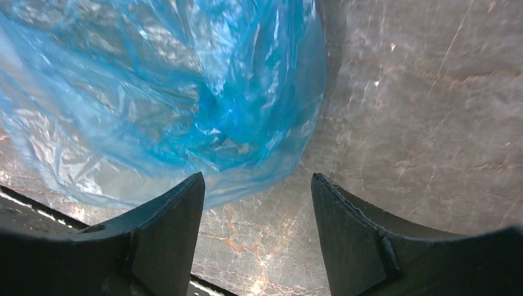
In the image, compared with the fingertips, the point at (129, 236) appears lower.
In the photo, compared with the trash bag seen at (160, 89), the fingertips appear lower.
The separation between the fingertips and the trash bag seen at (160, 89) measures 10 centimetres.
